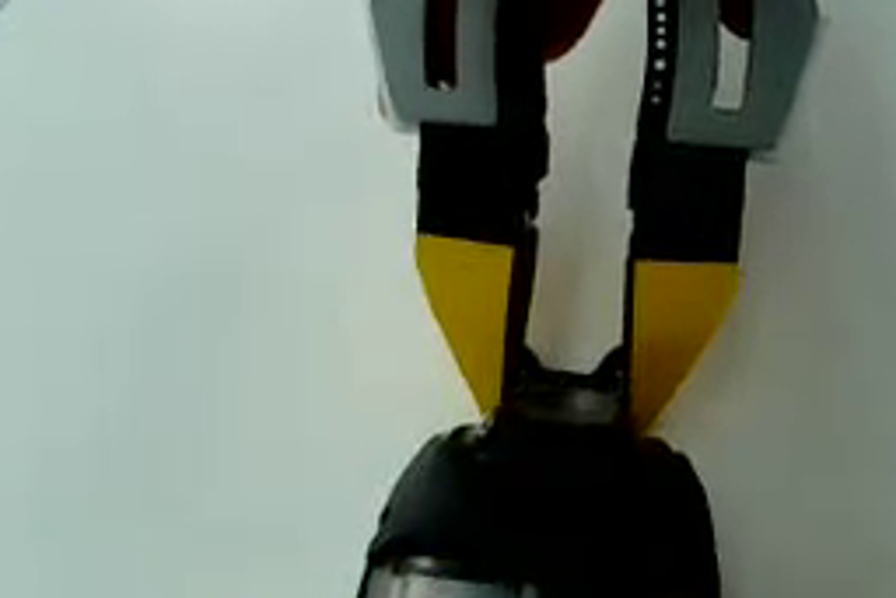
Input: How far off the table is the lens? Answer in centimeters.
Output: 16.3 centimeters
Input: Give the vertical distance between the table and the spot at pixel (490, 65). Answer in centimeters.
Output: 7.2 centimeters
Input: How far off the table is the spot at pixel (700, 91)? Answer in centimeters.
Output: 7.1 centimeters
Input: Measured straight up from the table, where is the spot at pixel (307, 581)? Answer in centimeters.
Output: 0.0 centimeters
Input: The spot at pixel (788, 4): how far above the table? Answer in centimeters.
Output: 8.6 centimeters
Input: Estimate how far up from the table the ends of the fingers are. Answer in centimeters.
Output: 3.5 centimeters
